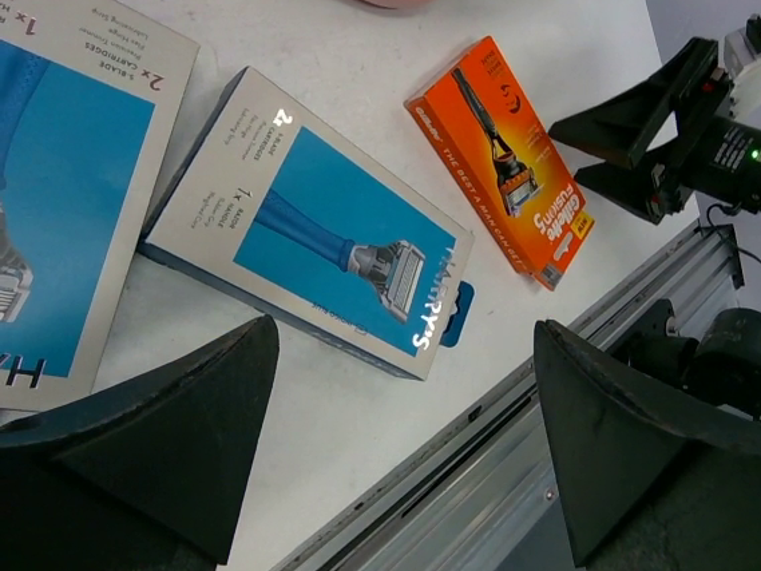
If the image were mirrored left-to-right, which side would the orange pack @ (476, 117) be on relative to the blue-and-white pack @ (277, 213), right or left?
left
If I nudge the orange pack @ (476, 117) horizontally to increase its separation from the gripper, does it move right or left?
right
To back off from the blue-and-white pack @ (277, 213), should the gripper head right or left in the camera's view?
right
